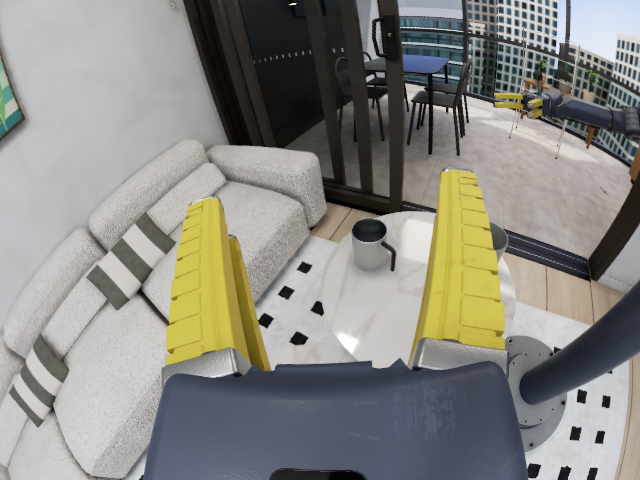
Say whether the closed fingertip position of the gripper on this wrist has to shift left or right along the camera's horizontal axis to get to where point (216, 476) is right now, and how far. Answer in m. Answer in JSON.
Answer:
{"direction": "left", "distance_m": 0.028}

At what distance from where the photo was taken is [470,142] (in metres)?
2.156

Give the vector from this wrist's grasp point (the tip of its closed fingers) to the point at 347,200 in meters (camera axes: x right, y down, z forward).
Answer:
(0.181, -0.252, 1.573)

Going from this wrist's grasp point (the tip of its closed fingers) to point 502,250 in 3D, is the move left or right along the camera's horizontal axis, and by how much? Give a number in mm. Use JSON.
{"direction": "right", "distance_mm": 444}

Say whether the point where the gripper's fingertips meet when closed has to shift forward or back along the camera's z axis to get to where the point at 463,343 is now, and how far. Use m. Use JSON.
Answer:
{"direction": "back", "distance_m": 0.093}

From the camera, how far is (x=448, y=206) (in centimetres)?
9.7

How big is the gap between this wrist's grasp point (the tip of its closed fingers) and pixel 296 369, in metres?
0.102

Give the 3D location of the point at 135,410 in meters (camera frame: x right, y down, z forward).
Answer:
(-0.745, 0.688, 0.676)

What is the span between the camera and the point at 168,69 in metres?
1.227

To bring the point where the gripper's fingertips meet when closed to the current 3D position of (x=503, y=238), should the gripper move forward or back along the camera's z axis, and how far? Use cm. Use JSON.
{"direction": "forward", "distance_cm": 41.4}

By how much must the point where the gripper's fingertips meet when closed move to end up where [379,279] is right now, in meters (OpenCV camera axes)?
(0.154, 0.124, 0.525)

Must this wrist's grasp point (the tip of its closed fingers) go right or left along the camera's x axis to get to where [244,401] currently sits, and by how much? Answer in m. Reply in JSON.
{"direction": "left", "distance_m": 0.023}

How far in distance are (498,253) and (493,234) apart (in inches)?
3.79

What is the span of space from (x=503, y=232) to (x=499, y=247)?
4.9 cm

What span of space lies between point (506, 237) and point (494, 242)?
64 mm

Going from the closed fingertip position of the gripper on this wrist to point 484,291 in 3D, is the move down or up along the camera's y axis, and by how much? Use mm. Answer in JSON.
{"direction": "down", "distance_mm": 32}

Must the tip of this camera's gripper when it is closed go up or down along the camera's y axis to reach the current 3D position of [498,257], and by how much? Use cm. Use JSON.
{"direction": "down", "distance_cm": 6.2}

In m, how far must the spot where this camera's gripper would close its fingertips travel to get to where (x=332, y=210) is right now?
1.580

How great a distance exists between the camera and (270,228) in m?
1.234

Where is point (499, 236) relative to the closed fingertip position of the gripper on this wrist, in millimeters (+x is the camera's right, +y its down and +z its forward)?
(482, 8, 431)
